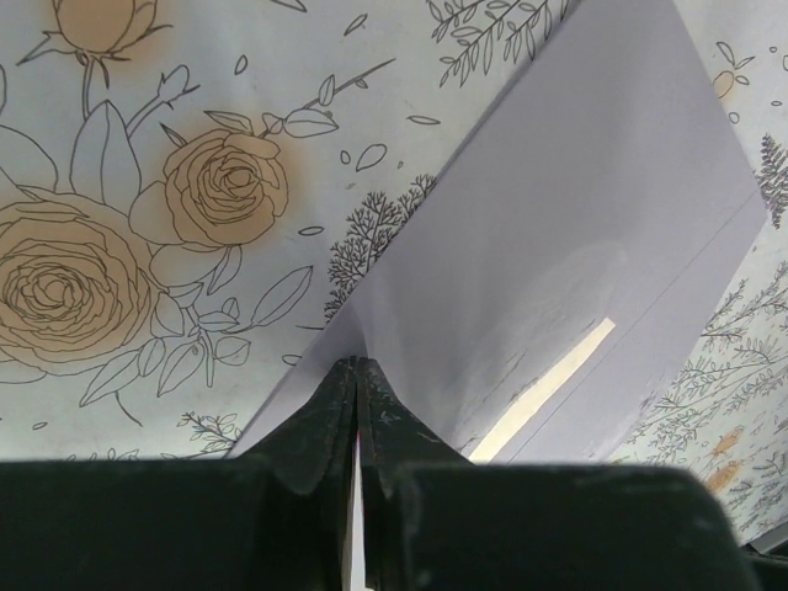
Operator: What distance lies between the envelope located at 578,185 and the tips of the gripper? [m] Roughly is fine. Tell me briefly.
Robot: Right now, the envelope located at 578,185 is 0.08 meters from the gripper tips.
Operator: you're the gripper. is the letter located at 546,388 less than 0.18 meters from your fingertips? Reply YES or NO.
Robot: YES
